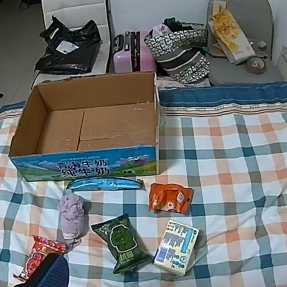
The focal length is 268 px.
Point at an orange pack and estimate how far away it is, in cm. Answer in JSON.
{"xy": [171, 197], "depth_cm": 54.6}
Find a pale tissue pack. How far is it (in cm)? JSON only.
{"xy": [176, 246], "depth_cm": 48.4}
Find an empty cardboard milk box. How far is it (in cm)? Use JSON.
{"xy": [89, 127], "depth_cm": 67.1}
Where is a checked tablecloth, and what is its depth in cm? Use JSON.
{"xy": [269, 179], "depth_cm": 60.6}
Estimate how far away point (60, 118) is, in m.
0.686
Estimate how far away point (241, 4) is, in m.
1.224
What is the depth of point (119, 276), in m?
0.478
